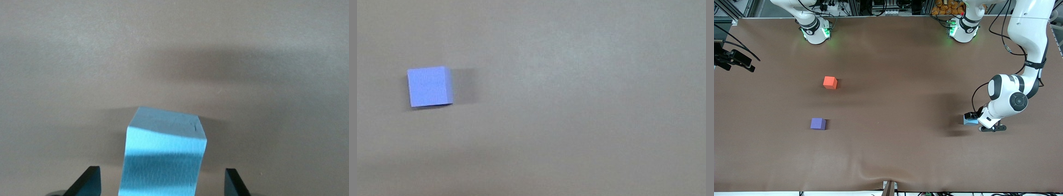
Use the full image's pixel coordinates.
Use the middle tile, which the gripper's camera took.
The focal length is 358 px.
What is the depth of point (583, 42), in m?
0.604
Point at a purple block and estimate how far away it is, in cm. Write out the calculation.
Position in the image: (428, 87)
Edges: (428, 67), (432, 106)
Span in the image = sqrt((432 - 428)^2 + (106 - 67)^2) = 39 px
Real span: about 6.2 cm
Depth = focal length * real span / span in the image = 358 * 6.2 / 39 = 56.9 cm
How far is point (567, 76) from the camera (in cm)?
61.2
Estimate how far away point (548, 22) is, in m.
0.602
